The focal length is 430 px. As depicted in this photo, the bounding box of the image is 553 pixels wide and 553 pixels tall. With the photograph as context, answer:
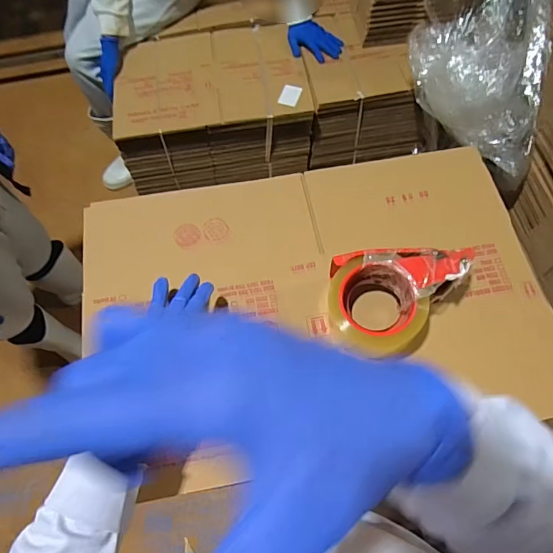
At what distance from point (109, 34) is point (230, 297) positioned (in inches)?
42.53

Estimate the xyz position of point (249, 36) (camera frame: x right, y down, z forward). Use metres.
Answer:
(-0.078, -0.700, 1.277)

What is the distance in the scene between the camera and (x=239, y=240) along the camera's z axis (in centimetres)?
54.5

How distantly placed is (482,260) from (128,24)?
3.941 feet

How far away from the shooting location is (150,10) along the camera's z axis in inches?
50.13

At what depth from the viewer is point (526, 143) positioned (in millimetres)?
1057

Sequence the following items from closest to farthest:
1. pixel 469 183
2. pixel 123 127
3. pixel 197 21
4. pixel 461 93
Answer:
pixel 469 183 < pixel 461 93 < pixel 123 127 < pixel 197 21

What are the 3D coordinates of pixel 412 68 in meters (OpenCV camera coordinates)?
(0.345, -0.525, 1.091)

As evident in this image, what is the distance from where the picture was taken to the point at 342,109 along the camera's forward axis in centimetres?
116.5

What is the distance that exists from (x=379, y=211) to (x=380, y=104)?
0.746 metres

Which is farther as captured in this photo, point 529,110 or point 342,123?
point 342,123

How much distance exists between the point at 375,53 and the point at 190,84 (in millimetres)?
521

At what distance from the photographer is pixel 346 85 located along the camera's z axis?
1.151 m

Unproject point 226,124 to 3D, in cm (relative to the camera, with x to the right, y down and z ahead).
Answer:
(-13.0, -39.9, 114.6)

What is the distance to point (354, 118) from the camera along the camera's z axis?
1.200 meters

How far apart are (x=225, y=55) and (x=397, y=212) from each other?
0.937m

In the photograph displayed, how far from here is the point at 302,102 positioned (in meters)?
1.150

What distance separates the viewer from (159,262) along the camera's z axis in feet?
1.745

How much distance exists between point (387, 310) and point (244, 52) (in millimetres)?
1027

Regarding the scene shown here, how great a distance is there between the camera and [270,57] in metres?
1.233

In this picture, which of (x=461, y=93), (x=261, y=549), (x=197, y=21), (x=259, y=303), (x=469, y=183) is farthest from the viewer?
(x=197, y=21)

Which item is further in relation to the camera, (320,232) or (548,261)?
(548,261)

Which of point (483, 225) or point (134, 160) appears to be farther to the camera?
point (134, 160)
